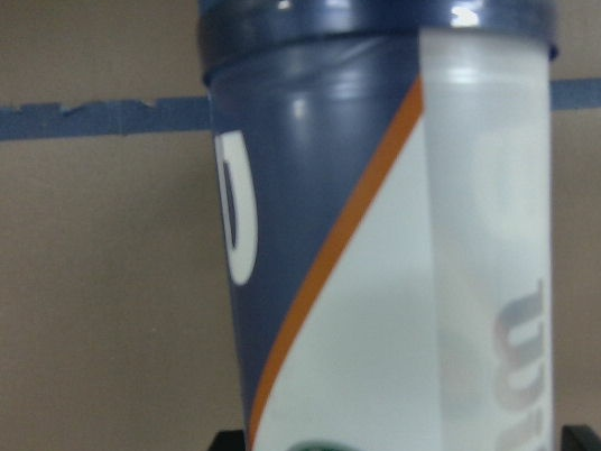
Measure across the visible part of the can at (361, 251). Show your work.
Actual size ≈ 6.8 cm
Endpoints: (225, 251), (551, 251)
Apparent size = 551 - 225 = 326 px
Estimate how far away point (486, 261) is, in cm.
9.3
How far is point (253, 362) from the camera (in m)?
0.10
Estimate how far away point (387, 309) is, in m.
0.09
